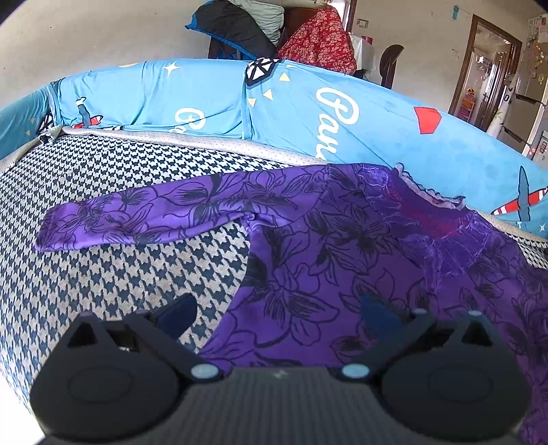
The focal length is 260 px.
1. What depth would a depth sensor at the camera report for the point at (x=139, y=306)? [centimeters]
The z-distance from the camera to the point at (x=139, y=306) is 22.6 cm.
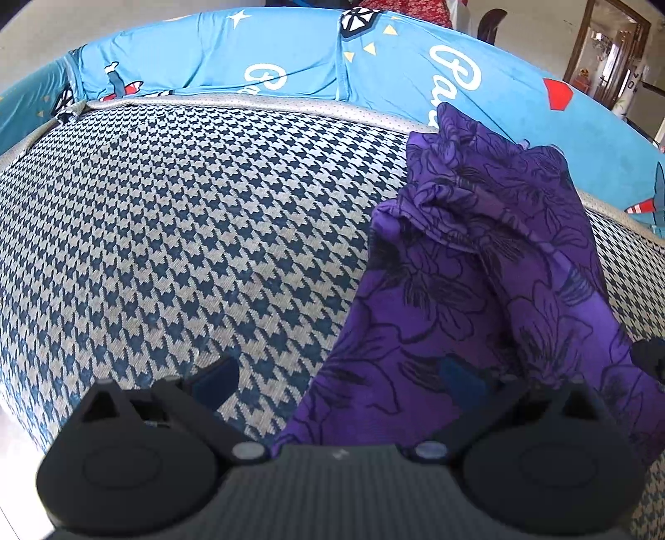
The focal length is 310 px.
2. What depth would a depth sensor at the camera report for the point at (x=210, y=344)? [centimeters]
The z-distance from the camera to the point at (x=210, y=344) is 19.5 cm.
